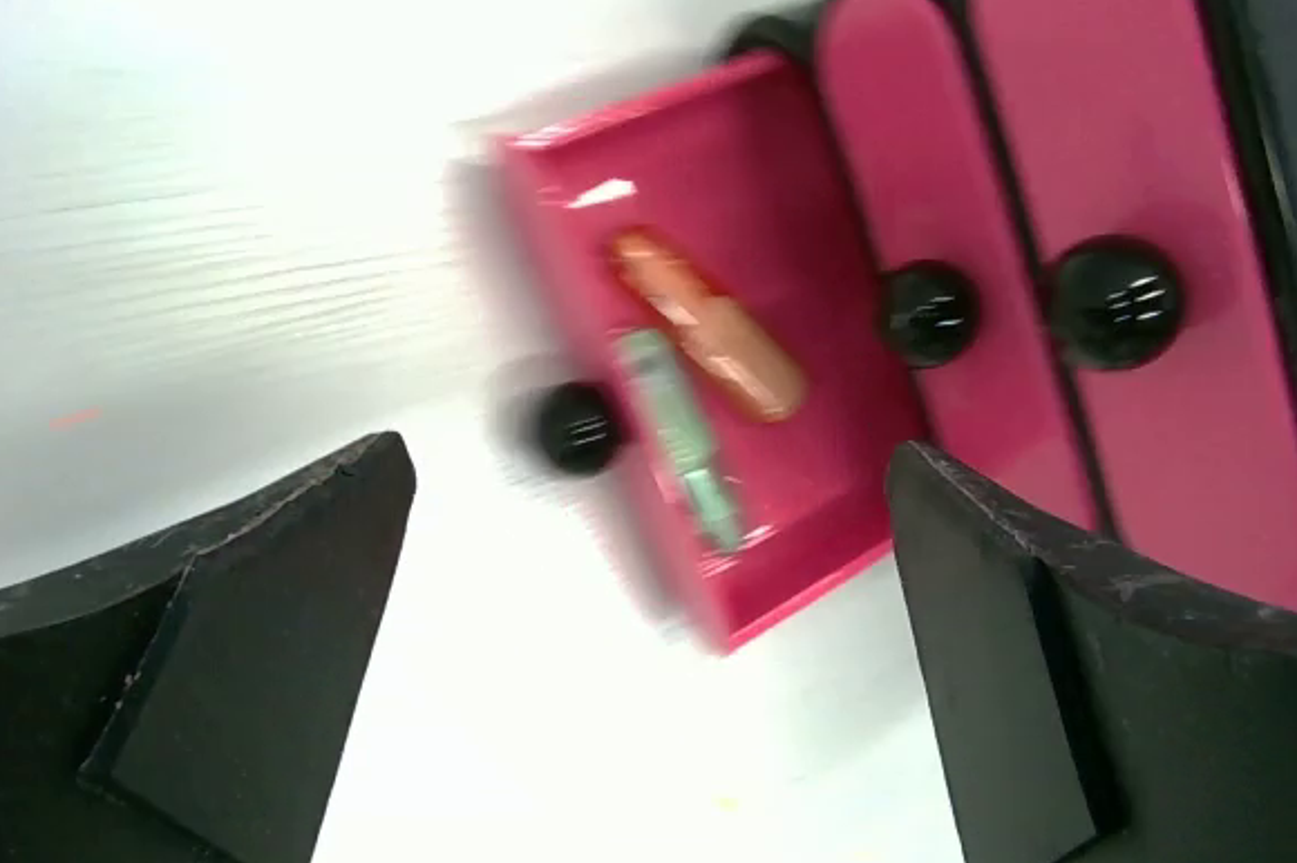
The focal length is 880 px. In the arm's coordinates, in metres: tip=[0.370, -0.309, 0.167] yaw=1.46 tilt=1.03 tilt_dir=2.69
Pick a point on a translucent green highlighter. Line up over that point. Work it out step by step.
Translucent green highlighter: pixel (665, 401)
Spot straight below the gripper: (441, 435)
Offset right in the image ≈ 0.066 m
Offset up in the image ≈ 0.011 m
Image right, in the arm's axes = (cos(yaw), sin(yaw)) = (cos(1.46), sin(1.46)) = (0.111, 0.994)
Image up, in the arm's axes = (-sin(yaw), cos(yaw)) = (-0.994, 0.111)
Move = offset right × image right + offset up × image up = 0.066 × (0.111, 0.994) + 0.011 × (-0.994, 0.111) = (-0.004, 0.067) m
New position = tip + move = (0.370, -0.309) + (-0.004, 0.067) = (0.366, -0.242) m
Length of the move = √((-0.004)² + 0.067²) = 0.067 m
Lined up before the move (within 0.02 m)? 0.067 ≥ 0.02, so no
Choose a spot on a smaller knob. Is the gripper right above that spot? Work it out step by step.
Smaller knob: pixel (929, 300)
Spot straight below the gripper: (441, 435)
Offset right in the image ≈ 0.104 m
Offset up in the image ≈ 0.038 m
Image right, in the arm's axes = (cos(yaw), sin(yaw)) = (cos(1.46), sin(1.46)) = (0.111, 0.994)
Image up, in the arm's axes = (-sin(yaw), cos(yaw)) = (-0.994, 0.111)
Move = offset right × image right + offset up × image up = 0.104 × (0.111, 0.994) + 0.038 × (-0.994, 0.111) = (-0.026, 0.108) m
New position = tip + move = (0.370, -0.309) + (-0.026, 0.108) = (0.344, -0.201) m
Length of the move = √((-0.026)² + 0.108²) = 0.111 m
Lined up (within 0.02 m)? 0.111 ≥ 0.02, so no
